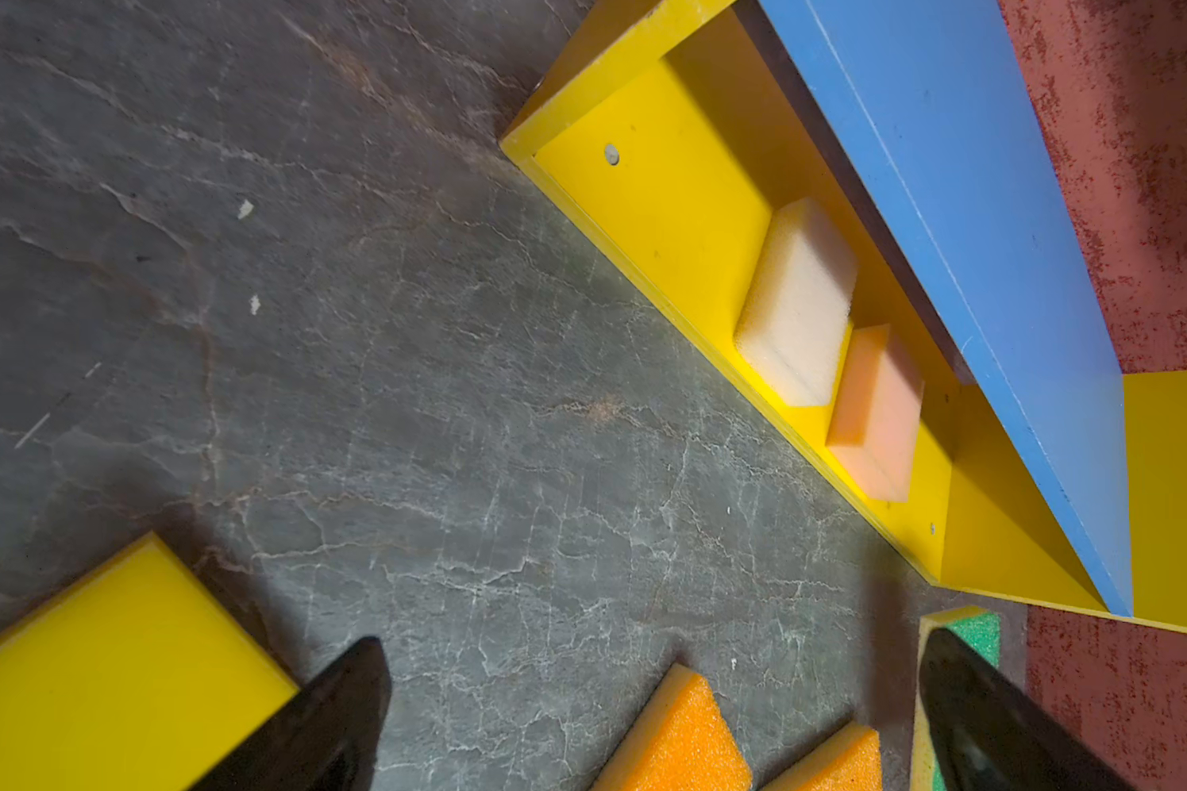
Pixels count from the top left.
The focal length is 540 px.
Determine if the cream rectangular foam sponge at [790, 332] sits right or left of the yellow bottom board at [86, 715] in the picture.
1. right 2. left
1.
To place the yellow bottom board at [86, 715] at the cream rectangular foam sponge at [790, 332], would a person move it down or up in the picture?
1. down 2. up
2.
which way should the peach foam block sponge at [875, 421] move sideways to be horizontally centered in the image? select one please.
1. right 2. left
2.
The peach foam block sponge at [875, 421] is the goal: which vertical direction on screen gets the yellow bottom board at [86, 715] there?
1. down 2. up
2.
